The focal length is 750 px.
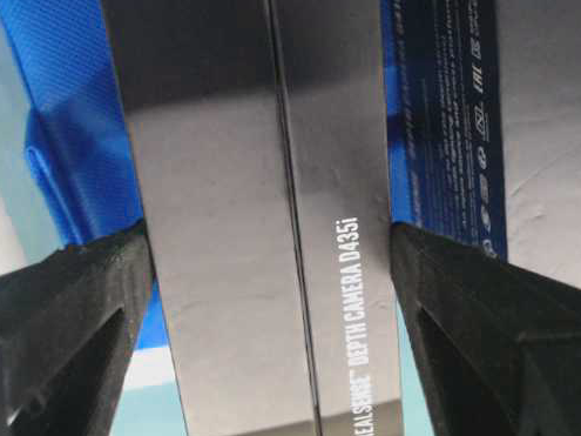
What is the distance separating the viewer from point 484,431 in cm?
12.5

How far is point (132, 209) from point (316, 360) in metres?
0.09

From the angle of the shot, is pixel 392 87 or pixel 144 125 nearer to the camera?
pixel 144 125

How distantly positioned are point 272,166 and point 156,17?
0.04 metres

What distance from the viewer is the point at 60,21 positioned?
19.1 centimetres

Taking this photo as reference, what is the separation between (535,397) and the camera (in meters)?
0.09

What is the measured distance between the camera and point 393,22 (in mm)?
226

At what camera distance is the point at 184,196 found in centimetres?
14.7

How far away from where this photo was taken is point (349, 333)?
0.544 ft

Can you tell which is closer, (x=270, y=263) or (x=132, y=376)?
(x=270, y=263)

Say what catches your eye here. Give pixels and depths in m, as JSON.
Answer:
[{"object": "blue sheet", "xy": [53, 86], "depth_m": 0.199}, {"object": "black box", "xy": [264, 205], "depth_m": 0.149}]

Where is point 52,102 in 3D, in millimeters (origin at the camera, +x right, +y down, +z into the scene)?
(-65, -31, 201)

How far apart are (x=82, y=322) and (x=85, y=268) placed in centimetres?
1.0

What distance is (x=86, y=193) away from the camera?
0.22 metres

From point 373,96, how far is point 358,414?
0.253 ft

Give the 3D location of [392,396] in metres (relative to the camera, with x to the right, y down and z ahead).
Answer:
(0.024, 0.041, 0.175)

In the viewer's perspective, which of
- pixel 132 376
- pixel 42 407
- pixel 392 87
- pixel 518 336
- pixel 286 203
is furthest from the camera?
pixel 132 376

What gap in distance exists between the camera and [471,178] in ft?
0.60
